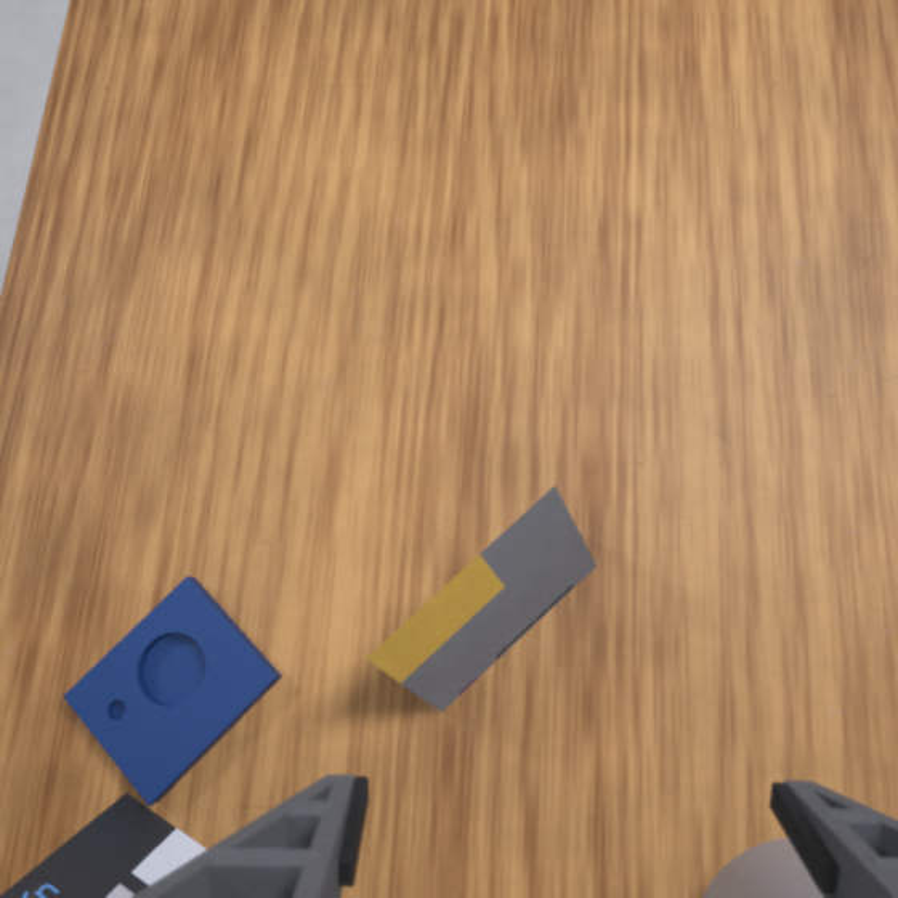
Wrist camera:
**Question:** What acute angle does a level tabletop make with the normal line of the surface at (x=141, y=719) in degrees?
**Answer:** Around 90°.

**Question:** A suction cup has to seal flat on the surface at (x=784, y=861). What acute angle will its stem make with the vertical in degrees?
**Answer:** Around 87°.

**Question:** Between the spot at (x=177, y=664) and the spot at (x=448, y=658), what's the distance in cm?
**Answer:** Around 12 cm.

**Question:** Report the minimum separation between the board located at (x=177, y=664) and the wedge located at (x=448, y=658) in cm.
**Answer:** Around 5 cm.

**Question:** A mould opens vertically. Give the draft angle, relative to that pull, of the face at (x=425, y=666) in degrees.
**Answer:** Around 26°.

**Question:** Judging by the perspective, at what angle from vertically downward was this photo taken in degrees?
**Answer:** Around 15°.

